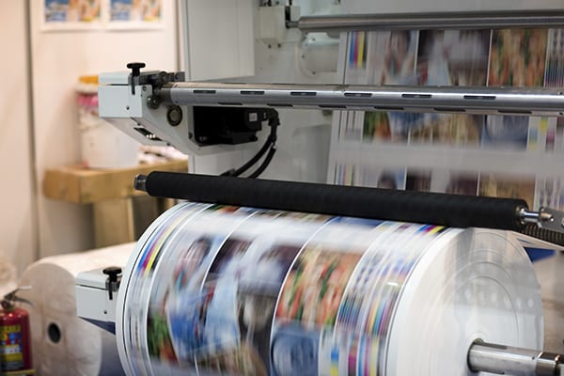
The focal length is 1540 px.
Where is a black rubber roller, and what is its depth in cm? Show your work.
Location: (341, 200)
Opposite edges: (147, 183), (516, 214)
Size in the image = sqrt((516 - 147)**2 + (214 - 183)**2) = 370 px
Physical size ~ 40.0 cm
Depth = focal length * physical size / size in the image = 1540 * 40.0 / 370 = 166.5 cm
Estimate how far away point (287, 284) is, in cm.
161.9
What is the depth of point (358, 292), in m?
1.580
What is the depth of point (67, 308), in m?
2.495
